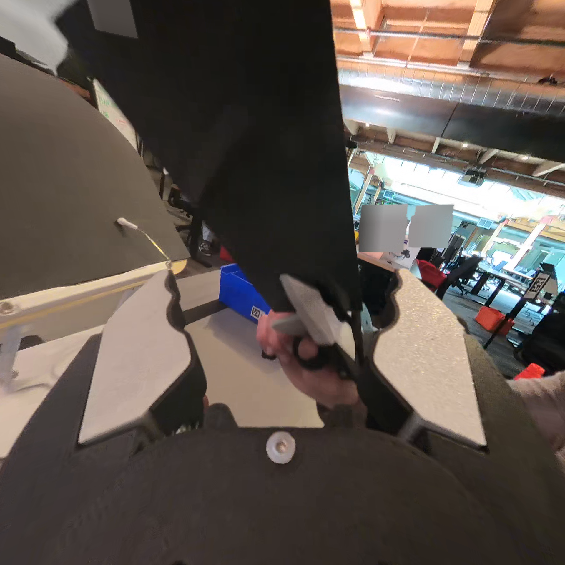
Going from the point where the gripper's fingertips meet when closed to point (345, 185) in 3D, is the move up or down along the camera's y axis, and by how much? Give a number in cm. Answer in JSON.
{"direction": "up", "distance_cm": 3.1}

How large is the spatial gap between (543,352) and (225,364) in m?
2.755

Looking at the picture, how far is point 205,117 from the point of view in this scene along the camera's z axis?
8.3 cm

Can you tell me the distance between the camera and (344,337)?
0.618ft

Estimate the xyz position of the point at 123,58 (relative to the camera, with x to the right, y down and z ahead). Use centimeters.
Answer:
(-4.8, -6.7, 7.1)

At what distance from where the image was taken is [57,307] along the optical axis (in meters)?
0.250

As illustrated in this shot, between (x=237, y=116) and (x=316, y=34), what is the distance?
3.2 cm

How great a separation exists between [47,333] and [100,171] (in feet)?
0.956

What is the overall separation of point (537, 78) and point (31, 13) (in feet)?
19.365

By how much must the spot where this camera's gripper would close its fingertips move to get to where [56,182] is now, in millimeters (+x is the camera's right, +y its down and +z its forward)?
(-286, -116, 157)

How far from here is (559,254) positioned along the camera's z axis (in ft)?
15.912

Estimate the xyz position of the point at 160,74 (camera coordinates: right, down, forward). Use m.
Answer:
(-0.038, -0.065, 0.074)

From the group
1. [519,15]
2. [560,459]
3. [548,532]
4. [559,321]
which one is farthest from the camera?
[519,15]

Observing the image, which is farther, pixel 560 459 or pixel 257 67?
pixel 560 459

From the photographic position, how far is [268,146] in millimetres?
90

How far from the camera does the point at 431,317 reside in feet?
0.287

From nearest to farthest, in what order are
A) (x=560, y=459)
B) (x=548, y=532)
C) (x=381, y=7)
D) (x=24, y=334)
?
(x=548, y=532), (x=560, y=459), (x=24, y=334), (x=381, y=7)

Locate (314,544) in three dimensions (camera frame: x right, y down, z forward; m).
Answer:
(0.005, 0.042, 0.038)

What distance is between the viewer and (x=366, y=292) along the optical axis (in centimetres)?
292.6

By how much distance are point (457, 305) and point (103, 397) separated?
574.9cm

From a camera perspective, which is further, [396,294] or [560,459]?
[560,459]

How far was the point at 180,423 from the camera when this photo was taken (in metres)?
0.069

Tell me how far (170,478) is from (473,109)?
15.717 feet

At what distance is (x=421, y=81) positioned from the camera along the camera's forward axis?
298.6 centimetres

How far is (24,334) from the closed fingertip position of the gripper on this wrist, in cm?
50.5

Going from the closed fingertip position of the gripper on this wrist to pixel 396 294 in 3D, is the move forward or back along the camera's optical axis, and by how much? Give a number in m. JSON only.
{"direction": "back", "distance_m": 0.044}

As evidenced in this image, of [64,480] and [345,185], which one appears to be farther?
[345,185]
